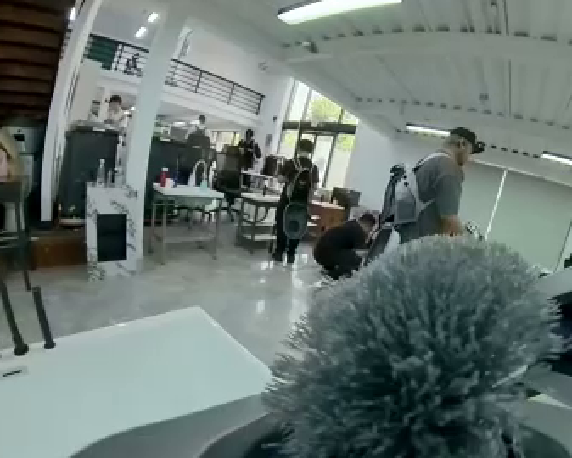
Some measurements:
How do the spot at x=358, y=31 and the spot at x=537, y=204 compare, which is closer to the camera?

spot at x=358, y=31

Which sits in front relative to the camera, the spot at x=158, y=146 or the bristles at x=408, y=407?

bristles at x=408, y=407

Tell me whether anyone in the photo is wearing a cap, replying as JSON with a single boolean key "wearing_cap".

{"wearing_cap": true}

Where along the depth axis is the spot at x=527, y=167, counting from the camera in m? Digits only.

3.48

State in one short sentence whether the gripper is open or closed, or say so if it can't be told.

It can't be told from this photo whether the gripper is open or closed.

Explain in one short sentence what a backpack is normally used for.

A backpack is normally used for carrying belongings on one's back.

